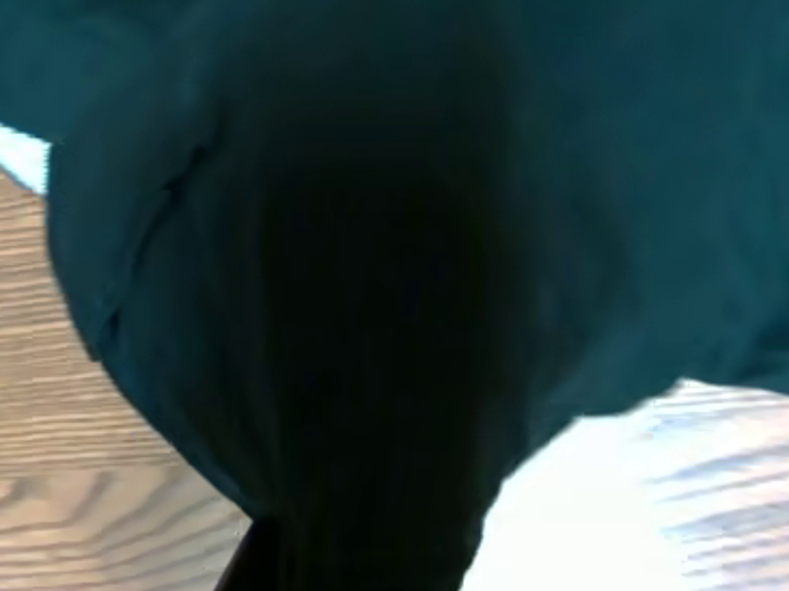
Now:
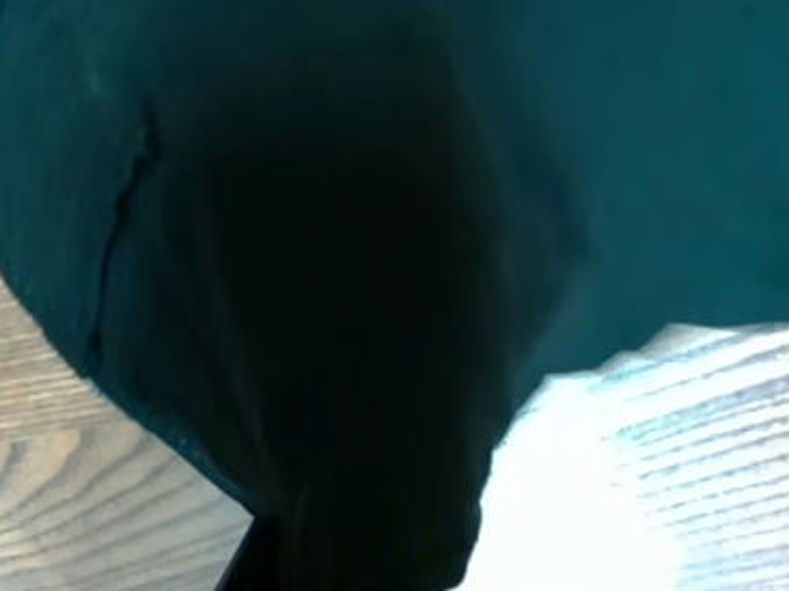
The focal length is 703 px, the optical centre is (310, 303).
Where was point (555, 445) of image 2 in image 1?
[640, 526]
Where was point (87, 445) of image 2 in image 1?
[172, 482]
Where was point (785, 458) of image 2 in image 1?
out of view
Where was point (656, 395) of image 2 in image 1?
[748, 486]
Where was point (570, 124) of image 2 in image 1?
[683, 212]
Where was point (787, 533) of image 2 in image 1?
out of view
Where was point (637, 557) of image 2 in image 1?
out of view
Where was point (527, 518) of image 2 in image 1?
out of view
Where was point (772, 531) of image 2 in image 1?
out of view
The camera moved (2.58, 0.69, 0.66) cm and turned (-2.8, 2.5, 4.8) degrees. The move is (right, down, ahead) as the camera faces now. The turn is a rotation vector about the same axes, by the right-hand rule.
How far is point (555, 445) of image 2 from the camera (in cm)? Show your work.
Same point in image 1: (640, 526)
Lens distortion: small
Corrected for the turn = (640, 526) rotated by (2.8, -2.5, -4.8) degrees = (615, 459)
Shift in x = 615 - 555 = 60 px
Pixels from centre = 615 - 310 = 305 px
Depth = (focal length * move right - pixels from centre * move ahead) / shift = (703 * 2.58 - 305 * 0.66) / 60 = (1813.74 - 201.3) / 60 = 1612.44 / 60 = 26.9 cm
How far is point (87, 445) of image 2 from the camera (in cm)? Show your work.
Same point in image 1: (172, 482)
Lens distortion: small
Corrected for the turn = (172, 482) rotated by (2.8, -2.5, -4.8) degrees = (156, 459)
Shift in x = 156 - 87 = 69 px
Pixels from centre = 156 - 310 = -154 px
Depth = (focal length * move right - pixels from centre * move ahead) / shift = (703 * 2.58 - (-154) * 0.66) / 69 = (1813.74 - (-101.64)) / 69 = 1915.38 / 69 = 27.8 cm
